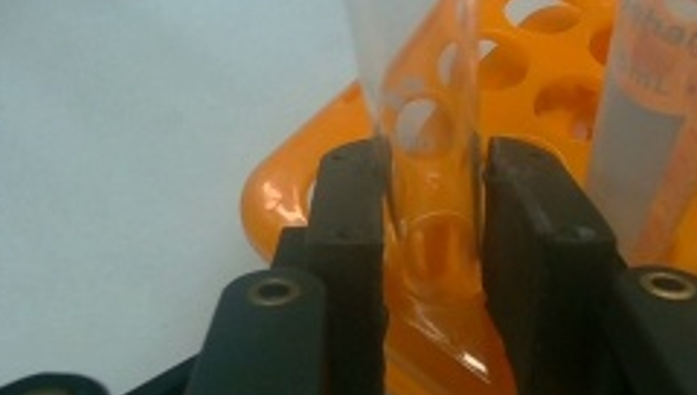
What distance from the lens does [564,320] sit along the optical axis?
0.246ft

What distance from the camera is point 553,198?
3.16 inches

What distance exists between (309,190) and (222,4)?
0.460ft

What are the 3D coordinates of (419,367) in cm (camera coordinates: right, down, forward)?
(1.1, 2.6, 9.7)

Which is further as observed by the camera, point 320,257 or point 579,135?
point 579,135

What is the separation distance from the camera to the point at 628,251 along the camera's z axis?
8.7 centimetres

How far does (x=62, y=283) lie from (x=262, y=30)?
108mm

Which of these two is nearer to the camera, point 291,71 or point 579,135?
point 579,135

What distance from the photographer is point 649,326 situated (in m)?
0.063

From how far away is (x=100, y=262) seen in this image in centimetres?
17.8

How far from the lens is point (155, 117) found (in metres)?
0.208

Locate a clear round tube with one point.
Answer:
[413, 71]

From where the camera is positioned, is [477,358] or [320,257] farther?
[477,358]

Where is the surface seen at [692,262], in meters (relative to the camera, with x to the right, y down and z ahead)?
(0.059, 0.011, 0.104)

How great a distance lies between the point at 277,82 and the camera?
21.1cm

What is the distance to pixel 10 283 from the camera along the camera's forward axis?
17.8cm

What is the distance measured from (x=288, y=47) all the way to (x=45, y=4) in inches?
4.05

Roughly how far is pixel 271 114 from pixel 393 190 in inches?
4.78
